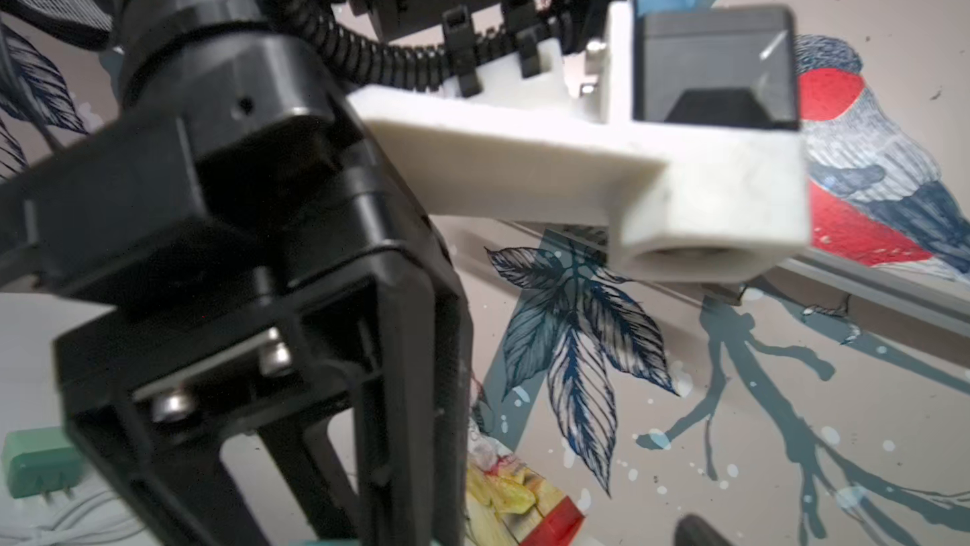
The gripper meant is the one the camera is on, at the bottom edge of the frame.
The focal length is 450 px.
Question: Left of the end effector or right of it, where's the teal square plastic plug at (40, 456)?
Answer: left

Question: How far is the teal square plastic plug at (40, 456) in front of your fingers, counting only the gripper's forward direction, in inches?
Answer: approx. 7.4 in

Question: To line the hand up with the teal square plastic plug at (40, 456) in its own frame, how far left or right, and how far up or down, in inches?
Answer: left 11.9 in, then down 6.9 in

